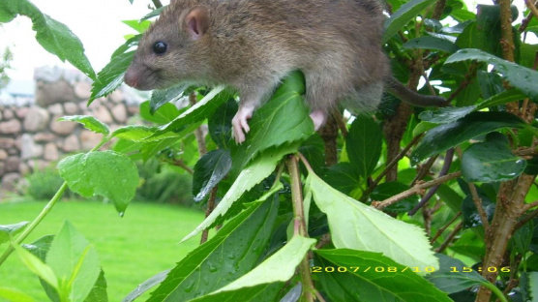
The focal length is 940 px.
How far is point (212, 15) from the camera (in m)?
0.688
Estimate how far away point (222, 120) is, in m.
0.610
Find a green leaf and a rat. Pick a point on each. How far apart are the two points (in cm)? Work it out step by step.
Green leaf: at (40, 23), depth ≈ 46.0 cm
Rat: at (279, 35), depth ≈ 64.4 cm
Difference across the image ≈ 12.5 cm
Depth difference = 64.4 − 46.0 = 18.4 cm
Straight-line distance = √(difference across the image² + depth difference²) = √(12.5² + 18.4²) = 22.2 cm
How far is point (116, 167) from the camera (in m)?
0.471
